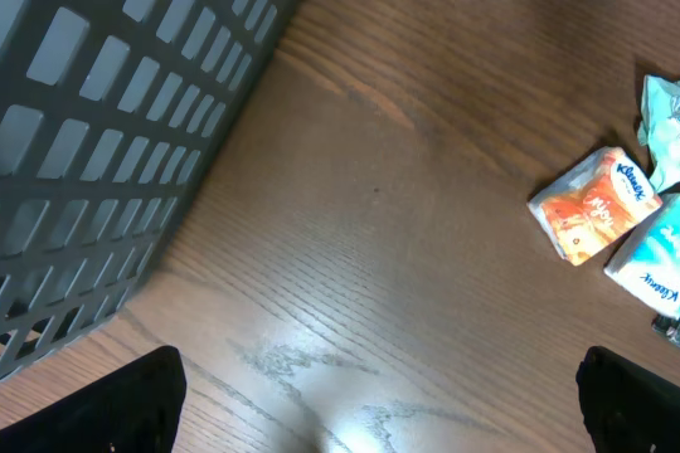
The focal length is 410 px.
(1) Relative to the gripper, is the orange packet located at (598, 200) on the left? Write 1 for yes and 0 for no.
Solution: 0
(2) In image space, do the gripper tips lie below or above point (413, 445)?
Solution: above
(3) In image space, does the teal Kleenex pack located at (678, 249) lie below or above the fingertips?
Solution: above
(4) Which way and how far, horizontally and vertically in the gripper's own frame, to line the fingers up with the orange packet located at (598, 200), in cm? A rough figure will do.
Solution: 15 cm to the right and 3 cm down
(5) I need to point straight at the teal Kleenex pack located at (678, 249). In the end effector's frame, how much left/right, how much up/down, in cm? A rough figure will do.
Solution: 20 cm to the right and 6 cm down
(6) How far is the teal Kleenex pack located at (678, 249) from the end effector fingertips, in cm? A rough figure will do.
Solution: 27 cm
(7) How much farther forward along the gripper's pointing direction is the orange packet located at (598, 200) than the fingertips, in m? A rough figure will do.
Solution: 0.18 m
